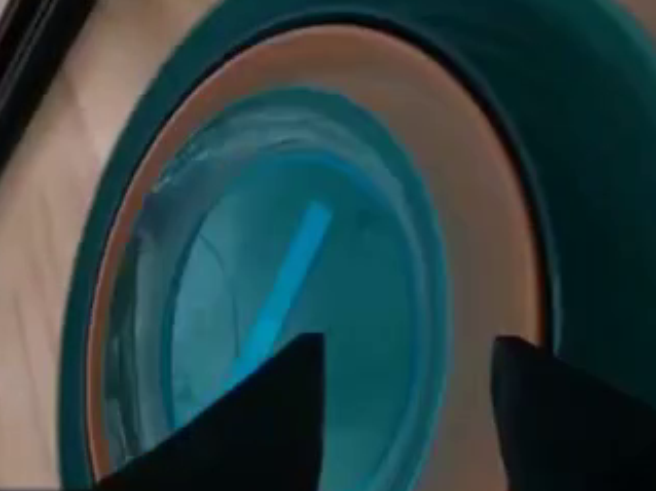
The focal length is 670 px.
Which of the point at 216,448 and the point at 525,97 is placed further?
the point at 525,97

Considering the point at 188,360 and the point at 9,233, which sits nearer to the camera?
the point at 188,360

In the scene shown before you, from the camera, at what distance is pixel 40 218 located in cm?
43.5

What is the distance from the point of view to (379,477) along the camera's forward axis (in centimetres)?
18.0

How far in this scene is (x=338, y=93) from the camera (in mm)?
199

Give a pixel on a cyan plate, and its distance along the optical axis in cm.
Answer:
[295,292], 22.1 cm

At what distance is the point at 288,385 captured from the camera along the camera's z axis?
0.084 m

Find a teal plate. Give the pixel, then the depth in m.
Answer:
(626,190), 0.138 m

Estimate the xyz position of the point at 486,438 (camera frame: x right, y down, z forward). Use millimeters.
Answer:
(36, 44, 148)

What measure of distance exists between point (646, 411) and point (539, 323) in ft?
0.220

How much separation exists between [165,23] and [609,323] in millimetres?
307

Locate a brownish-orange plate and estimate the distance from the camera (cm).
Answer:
(490,233), 15.5 cm

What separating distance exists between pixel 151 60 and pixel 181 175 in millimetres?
157

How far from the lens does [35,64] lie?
458 millimetres

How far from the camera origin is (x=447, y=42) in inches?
6.87

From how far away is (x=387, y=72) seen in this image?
0.185 metres

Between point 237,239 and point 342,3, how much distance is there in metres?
0.087

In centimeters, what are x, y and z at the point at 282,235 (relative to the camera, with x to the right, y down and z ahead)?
(-1.5, -0.3, 22.4)

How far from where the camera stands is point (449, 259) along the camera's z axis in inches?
6.51

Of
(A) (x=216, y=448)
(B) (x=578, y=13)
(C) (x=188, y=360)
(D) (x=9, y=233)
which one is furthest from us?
(D) (x=9, y=233)
